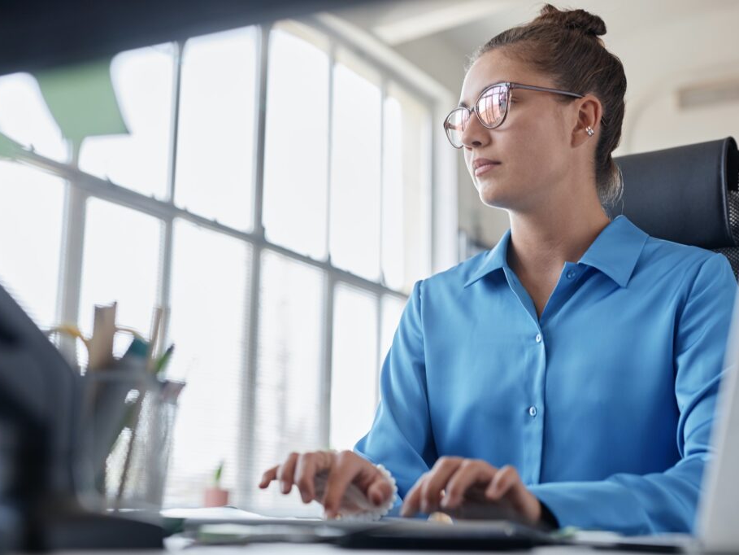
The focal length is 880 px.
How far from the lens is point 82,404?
1.63 feet

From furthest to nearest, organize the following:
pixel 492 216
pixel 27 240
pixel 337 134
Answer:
pixel 492 216 → pixel 337 134 → pixel 27 240

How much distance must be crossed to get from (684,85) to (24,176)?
15.2ft

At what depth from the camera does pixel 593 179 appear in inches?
64.3

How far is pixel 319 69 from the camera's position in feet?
17.8

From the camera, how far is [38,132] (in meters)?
3.30

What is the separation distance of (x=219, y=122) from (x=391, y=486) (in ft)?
12.2

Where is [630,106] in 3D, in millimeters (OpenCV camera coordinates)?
(1887, -1237, 6389)

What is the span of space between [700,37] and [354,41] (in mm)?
2516

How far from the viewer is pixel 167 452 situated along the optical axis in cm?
70

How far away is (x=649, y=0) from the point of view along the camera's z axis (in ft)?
19.7

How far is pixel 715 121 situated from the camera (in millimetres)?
6176

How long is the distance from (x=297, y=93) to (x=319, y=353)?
1.54 m

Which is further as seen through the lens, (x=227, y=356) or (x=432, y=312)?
(x=227, y=356)

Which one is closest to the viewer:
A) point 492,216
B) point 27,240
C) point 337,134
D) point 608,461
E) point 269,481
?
point 269,481

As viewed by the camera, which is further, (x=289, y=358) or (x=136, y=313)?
(x=289, y=358)

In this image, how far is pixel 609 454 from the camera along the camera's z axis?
51.5 inches

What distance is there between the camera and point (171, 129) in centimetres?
424

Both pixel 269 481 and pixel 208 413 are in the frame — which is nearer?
pixel 269 481

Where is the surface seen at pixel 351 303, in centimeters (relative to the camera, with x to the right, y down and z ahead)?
(-11, 17, 553)

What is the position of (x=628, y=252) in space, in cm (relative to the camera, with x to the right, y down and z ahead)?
(42, -4, 143)

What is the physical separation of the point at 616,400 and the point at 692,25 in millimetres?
5686

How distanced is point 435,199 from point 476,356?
514 centimetres
